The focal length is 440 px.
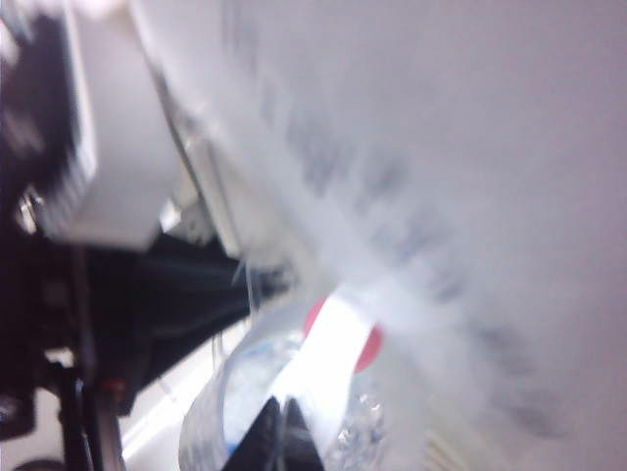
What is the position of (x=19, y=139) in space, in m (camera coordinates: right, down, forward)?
(-0.068, -0.021, 0.102)

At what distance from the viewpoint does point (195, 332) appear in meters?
0.175

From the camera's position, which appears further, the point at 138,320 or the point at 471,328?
the point at 138,320

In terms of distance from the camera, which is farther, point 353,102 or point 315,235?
point 315,235

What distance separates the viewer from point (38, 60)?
108 millimetres

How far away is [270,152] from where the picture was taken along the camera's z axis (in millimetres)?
92

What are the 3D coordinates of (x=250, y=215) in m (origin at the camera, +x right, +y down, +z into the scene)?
(-0.027, -0.007, 0.174)

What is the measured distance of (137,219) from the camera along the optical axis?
0.339 ft

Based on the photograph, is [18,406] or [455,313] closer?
[455,313]

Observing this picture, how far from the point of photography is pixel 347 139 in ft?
0.215

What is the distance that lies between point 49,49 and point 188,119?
3.6 centimetres

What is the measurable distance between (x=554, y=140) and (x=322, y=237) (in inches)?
2.46

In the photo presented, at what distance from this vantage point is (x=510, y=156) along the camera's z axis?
0.045 meters

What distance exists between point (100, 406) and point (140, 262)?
0.168 feet

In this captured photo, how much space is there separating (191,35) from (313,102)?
0.037m

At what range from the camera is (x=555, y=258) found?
1.92 inches

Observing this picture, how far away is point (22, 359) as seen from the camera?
135 millimetres

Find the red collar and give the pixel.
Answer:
(370, 347)
